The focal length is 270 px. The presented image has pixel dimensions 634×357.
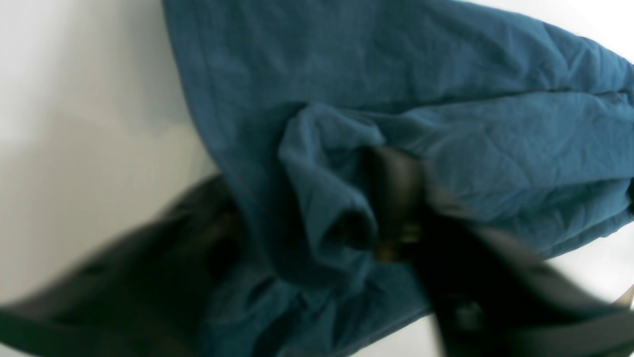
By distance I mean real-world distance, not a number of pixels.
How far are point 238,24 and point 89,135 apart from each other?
2.58 inches

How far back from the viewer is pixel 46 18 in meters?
0.08

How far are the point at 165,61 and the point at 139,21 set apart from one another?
0.62 inches

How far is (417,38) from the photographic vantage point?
0.389 ft

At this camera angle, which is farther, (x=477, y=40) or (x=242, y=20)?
(x=477, y=40)

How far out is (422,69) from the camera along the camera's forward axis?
12.2cm

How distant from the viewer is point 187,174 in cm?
10.9

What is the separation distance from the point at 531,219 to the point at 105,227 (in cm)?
22.0

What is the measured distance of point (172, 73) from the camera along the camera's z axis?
0.319ft

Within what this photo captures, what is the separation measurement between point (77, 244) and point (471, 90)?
0.602 ft

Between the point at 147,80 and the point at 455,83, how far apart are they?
133mm

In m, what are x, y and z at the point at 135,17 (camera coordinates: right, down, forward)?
(-0.066, -0.058, 0.094)

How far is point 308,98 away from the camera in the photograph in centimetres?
10.5

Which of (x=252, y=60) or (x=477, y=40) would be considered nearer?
(x=252, y=60)

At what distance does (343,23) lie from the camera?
0.348 ft

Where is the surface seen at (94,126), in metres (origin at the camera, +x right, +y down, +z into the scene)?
(-0.080, -0.019, 0.094)

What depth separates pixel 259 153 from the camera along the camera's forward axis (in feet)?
0.33

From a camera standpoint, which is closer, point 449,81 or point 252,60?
point 252,60

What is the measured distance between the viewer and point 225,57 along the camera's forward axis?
92 mm

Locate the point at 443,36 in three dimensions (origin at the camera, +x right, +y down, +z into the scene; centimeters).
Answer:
(5.5, -6.6, 12.2)

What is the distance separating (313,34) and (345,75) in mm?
20
